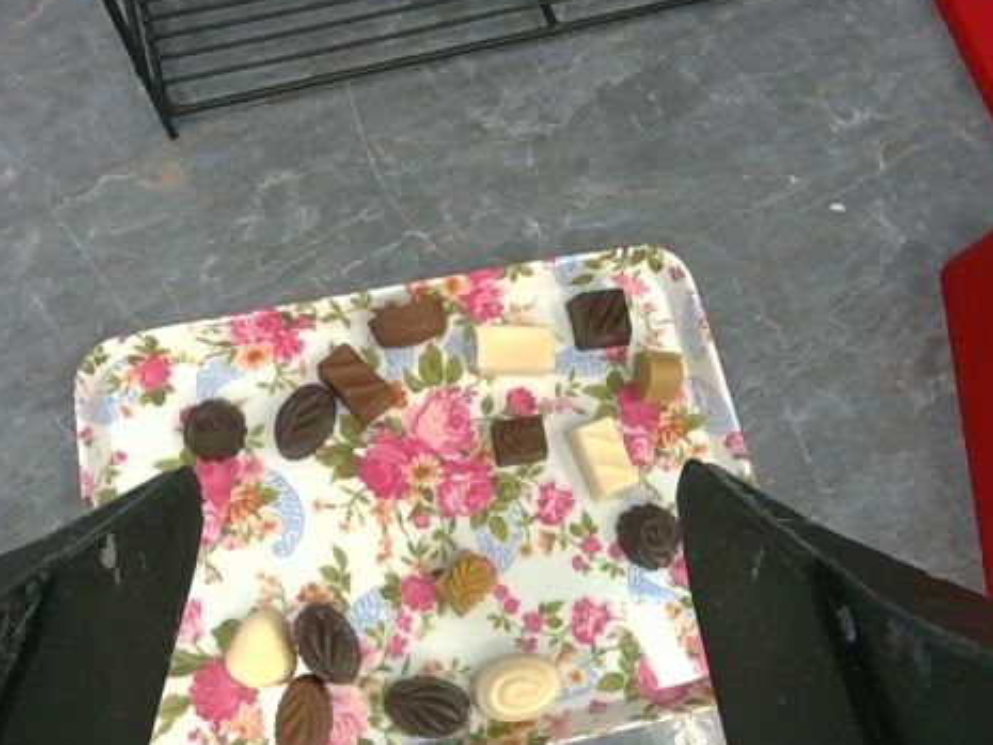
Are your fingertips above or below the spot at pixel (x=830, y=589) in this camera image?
above
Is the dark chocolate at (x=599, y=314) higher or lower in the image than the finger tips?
higher
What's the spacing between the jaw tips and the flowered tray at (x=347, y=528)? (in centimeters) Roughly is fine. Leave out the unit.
24
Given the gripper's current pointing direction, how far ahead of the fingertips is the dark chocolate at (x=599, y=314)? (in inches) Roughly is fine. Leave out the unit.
8
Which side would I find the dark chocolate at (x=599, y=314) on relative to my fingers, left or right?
right
